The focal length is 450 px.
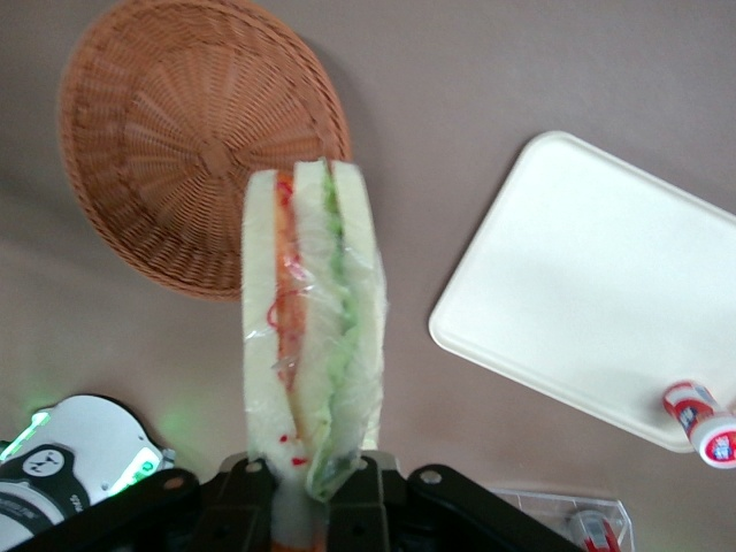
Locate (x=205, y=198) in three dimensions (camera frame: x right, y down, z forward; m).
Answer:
(-0.181, -0.091, 0.485)

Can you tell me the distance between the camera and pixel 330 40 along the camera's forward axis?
43.2cm

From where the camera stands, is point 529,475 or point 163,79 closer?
point 163,79

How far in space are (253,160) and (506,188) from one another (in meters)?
0.266

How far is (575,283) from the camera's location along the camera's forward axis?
0.494 meters

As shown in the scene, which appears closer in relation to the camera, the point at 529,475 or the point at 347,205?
the point at 347,205

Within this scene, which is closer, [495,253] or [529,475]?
[495,253]

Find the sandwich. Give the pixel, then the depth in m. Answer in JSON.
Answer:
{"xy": [309, 334], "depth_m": 0.143}

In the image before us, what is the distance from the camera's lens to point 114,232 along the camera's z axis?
0.475 metres

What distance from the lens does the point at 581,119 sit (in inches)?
17.11

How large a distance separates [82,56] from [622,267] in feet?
1.895

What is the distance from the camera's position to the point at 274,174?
181mm

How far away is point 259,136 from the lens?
45.9cm

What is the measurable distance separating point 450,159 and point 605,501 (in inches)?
19.71

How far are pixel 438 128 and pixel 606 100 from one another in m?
0.161

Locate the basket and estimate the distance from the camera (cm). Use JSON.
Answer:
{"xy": [183, 128], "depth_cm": 46.3}

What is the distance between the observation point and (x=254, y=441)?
133mm

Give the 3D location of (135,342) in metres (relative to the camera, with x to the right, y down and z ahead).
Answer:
(-0.311, 0.079, 0.585)

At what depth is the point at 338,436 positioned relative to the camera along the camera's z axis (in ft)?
0.435
